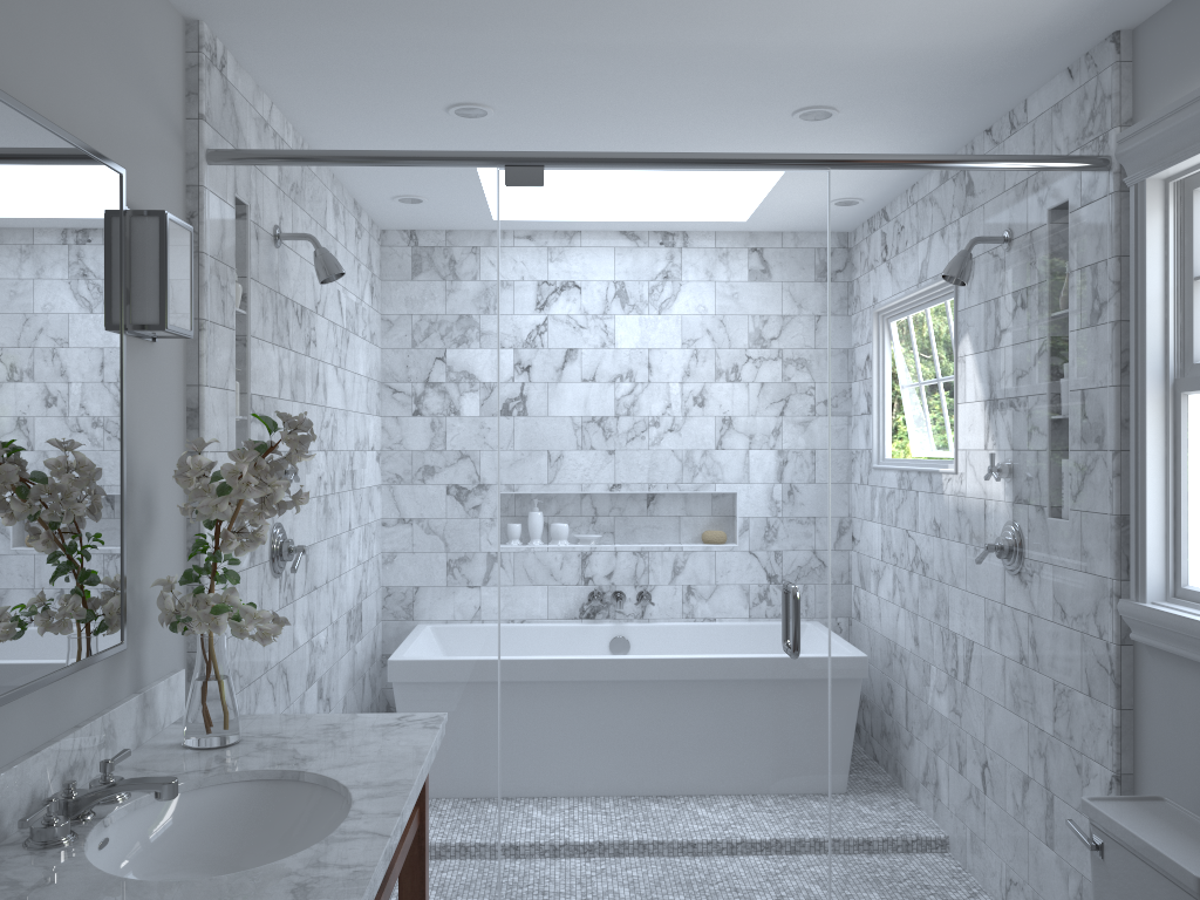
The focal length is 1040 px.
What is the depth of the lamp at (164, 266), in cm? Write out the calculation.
Edge pixels: (159, 211), (159, 336)
Actual size ≈ 27.1 cm
Size in pixels = 336 - 211 = 125 px
Depth = focal length × actual size / size in pixels = 1040 × 27.1 / 125 = 225.5 cm
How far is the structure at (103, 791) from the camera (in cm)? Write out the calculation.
Edge pixels: (24, 846), (178, 780)
Actual size ≈ 28.7 cm
Size in pixels = √((178 - 24)² + (846 - 780)²) = 168 px
Depth = focal length × actual size / size in pixels = 1040 × 28.7 / 168 = 177.7 cm
